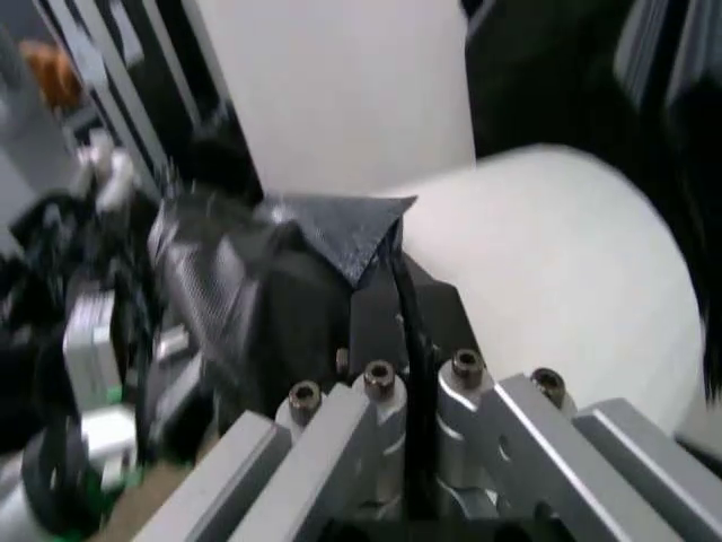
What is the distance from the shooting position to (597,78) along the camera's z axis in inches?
11.76

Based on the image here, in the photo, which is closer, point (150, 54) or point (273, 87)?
point (273, 87)

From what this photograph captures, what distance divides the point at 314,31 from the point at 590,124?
41.0 centimetres

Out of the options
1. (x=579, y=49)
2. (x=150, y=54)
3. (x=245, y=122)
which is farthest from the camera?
(x=150, y=54)

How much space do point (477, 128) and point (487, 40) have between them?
7.1cm

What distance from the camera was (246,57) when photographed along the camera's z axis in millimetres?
722

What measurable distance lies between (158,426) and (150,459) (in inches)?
0.74

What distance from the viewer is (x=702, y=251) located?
275mm

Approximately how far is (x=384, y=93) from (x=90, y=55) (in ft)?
3.005

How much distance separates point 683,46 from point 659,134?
0.051 m

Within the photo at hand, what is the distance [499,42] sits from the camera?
0.346 m

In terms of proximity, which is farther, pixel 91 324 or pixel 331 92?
pixel 331 92

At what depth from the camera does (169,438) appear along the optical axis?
0.831 feet

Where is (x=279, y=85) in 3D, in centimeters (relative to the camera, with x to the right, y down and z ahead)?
(-14.4, -27.0, 69.4)

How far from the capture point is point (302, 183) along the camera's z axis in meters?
0.807

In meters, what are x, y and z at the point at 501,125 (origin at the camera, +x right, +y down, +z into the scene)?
(0.154, -0.117, 0.382)

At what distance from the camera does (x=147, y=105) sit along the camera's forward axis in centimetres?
108.9

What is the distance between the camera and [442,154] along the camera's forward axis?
51.0cm

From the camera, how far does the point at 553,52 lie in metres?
0.318

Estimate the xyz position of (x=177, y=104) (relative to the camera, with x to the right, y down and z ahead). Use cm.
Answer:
(-56.1, -40.3, 115.0)

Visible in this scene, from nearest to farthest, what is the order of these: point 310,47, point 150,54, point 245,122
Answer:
1. point 310,47
2. point 245,122
3. point 150,54

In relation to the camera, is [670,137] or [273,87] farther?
[273,87]

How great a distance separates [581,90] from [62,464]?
1.483 ft
